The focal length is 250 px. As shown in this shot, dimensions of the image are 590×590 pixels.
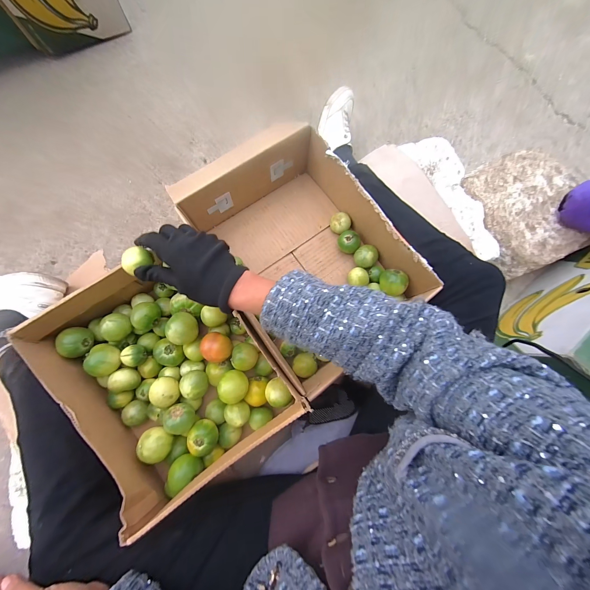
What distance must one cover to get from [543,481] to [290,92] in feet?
2.790

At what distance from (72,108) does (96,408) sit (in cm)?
70.9

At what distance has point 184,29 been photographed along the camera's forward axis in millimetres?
661

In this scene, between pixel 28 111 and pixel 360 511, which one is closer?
pixel 360 511

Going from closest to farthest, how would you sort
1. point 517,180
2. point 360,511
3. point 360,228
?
point 360,511 < point 360,228 < point 517,180

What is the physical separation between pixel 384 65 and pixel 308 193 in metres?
0.518

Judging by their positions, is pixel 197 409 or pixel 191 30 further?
pixel 191 30

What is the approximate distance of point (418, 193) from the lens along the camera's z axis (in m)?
0.550

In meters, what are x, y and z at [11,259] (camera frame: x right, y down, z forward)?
(-0.606, -0.075, 0.541)

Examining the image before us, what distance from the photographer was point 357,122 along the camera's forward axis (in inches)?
26.37

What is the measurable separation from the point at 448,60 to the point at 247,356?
0.975 meters

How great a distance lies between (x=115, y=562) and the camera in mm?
303

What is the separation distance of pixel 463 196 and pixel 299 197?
0.375 m

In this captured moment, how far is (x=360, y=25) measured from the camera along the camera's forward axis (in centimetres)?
70.1

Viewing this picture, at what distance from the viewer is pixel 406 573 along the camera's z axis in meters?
0.167

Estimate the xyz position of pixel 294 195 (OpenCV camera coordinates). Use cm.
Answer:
(0.0, -20.5, 51.9)

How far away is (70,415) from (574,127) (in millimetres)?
1314

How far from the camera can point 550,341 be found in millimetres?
430

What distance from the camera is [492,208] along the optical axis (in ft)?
1.881

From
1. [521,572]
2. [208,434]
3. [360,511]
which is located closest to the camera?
[521,572]

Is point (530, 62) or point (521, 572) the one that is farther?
point (530, 62)

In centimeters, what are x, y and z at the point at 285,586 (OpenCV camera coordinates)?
(-0.8, 24.5, 21.2)

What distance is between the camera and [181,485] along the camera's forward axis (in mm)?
354
